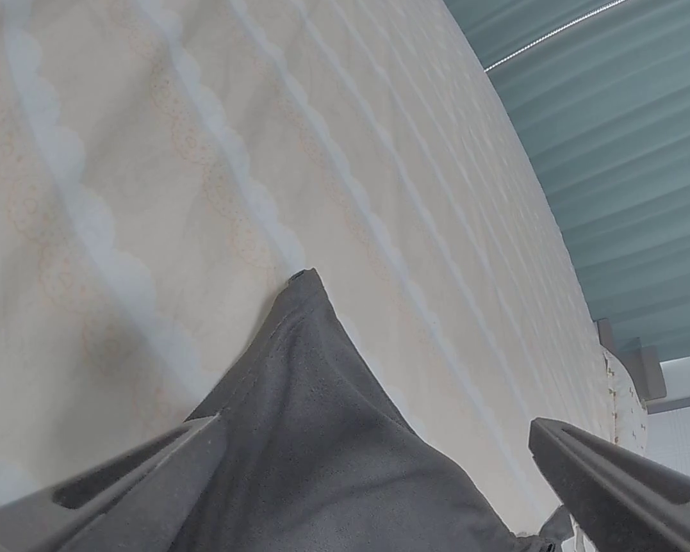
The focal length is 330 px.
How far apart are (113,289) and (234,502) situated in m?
0.091

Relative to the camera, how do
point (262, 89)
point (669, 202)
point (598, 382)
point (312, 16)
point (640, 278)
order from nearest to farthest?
point (262, 89)
point (312, 16)
point (598, 382)
point (669, 202)
point (640, 278)

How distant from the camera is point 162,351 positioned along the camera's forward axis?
0.117 metres

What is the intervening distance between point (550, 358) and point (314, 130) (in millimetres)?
520

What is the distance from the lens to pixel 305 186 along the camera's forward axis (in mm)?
193

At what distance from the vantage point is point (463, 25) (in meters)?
1.083

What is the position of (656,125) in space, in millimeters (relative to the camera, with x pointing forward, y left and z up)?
(885, -1195, 580)

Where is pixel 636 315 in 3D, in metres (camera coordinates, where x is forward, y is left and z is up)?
(1.298, -1.453, -0.212)

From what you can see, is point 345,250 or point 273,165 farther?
point 345,250

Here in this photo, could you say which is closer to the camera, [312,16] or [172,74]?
[172,74]

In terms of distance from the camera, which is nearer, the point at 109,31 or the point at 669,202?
the point at 109,31

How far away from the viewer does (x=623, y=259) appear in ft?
3.965

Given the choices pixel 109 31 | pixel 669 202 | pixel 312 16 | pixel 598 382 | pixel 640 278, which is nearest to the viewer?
pixel 109 31

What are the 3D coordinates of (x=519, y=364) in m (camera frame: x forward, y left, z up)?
(0.370, -0.213, -0.110)

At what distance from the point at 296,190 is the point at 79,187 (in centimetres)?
11.1

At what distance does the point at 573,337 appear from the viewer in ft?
2.302

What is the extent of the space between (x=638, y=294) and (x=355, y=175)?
68.29 inches

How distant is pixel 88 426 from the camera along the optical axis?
0.300 feet

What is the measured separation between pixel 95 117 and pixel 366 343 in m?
0.178

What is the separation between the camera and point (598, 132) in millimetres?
1030

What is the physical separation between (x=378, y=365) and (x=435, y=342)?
72 millimetres

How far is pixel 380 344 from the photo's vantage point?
7.99 inches

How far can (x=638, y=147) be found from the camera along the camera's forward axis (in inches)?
38.04
